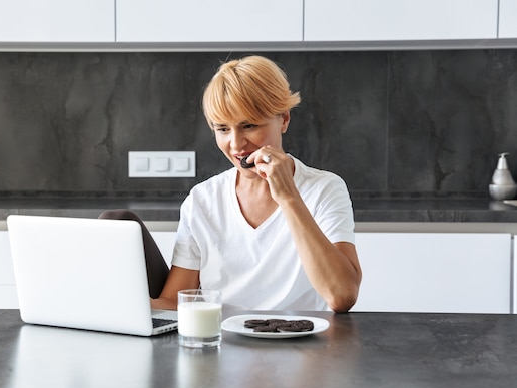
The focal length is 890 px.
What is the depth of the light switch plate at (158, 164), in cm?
368.0
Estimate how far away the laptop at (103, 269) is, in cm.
162.9
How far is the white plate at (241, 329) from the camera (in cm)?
162.9
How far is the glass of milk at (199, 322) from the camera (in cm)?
152.1
